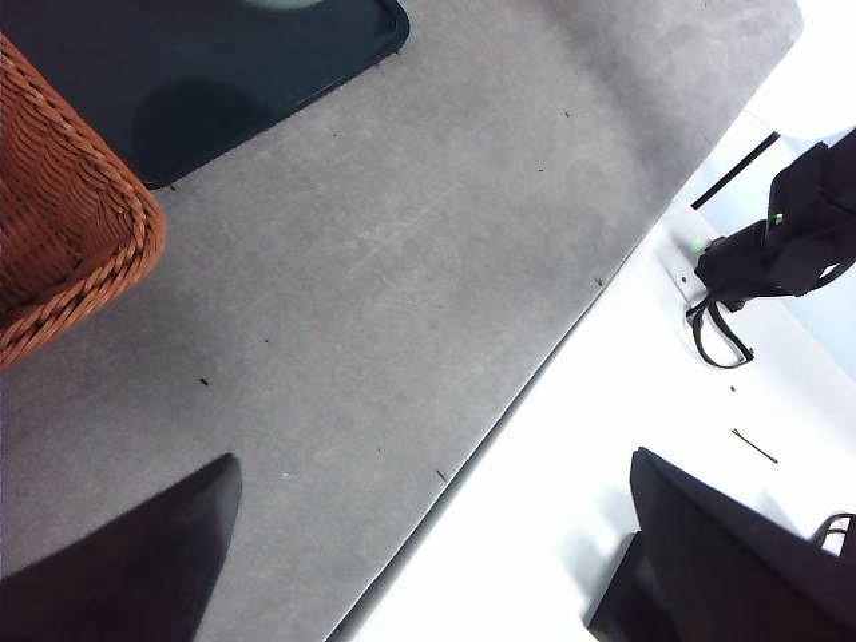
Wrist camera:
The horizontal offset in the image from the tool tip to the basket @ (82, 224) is 18.8 cm left.
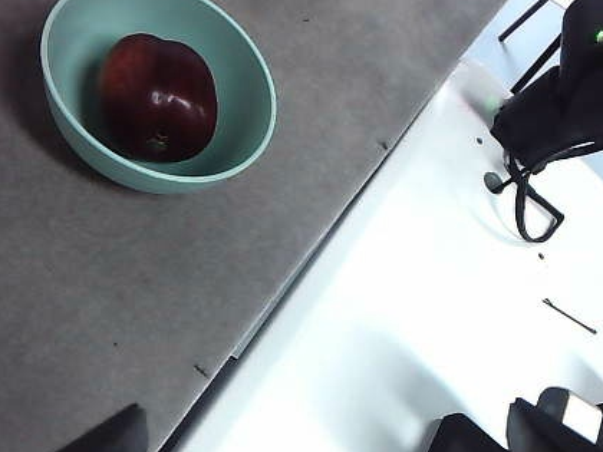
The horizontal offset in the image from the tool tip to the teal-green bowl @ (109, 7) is 12.2 cm left.
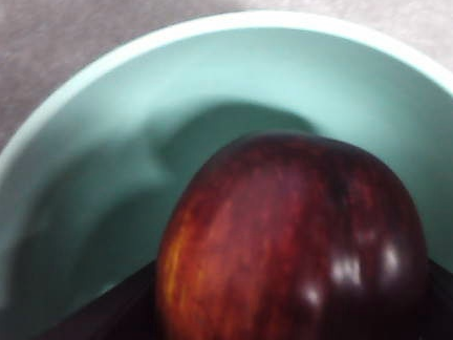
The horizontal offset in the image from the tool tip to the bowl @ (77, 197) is 5.3 cm left.
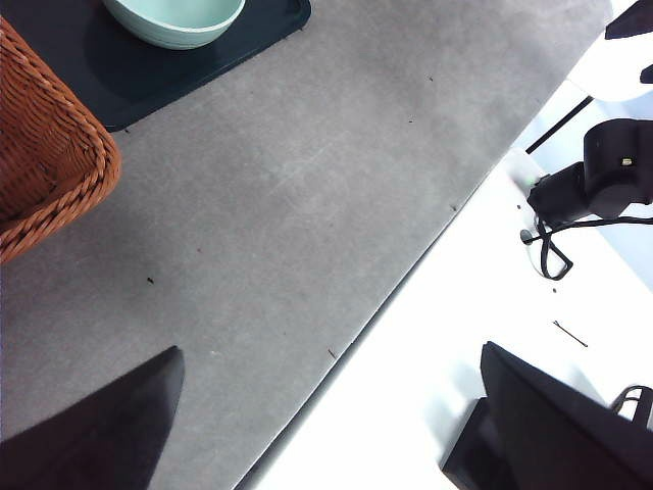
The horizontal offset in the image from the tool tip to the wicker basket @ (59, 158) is 18.8 cm left.
